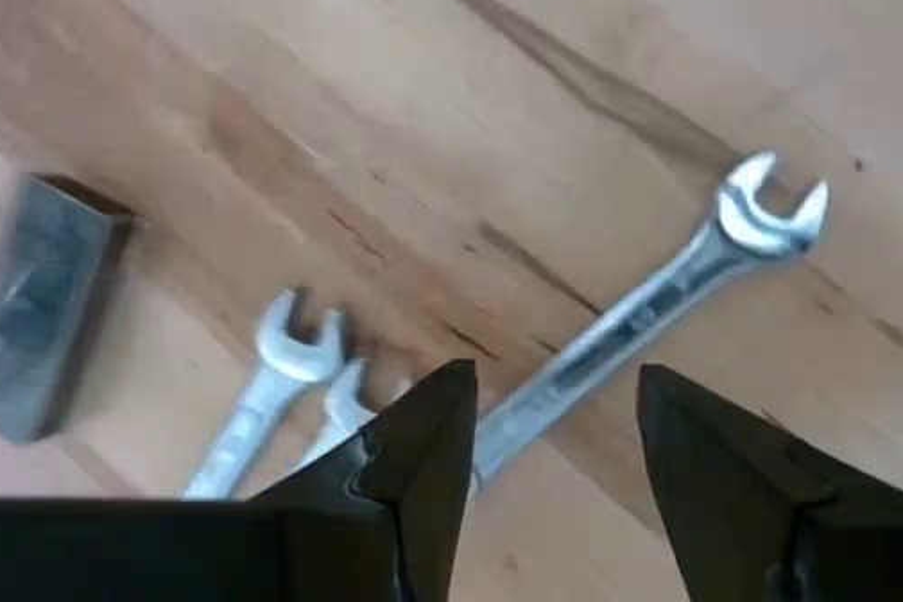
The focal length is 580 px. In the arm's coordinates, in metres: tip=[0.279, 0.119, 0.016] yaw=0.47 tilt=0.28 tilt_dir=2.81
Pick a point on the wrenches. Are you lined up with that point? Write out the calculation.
Wrenches: at (649, 307)
Where the gripper would land: (573, 346)
Offset right in the picture ≈ 0.017 m
Offset up in the picture ≈ 0.009 m
Picture right, in the arm's axes = (cos(yaw), sin(yaw)) = (cos(0.47), sin(0.47)) = (0.892, 0.453)
Picture up, in the arm's axes = (-sin(yaw), cos(yaw)) = (-0.453, 0.892)
Move = offset right · picture right + offset up · picture up = 0.017 · (0.892, 0.453) + 0.009 · (-0.453, 0.892) = (0.011, 0.016) m
New position = tip + move = (0.279, 0.119) + (0.011, 0.016) = (0.290, 0.135) m
Length of the move = √(0.011² + 0.016²) = 0.019 m
Lined up (within 0.02 m)? 0.019 < 0.02, so yes
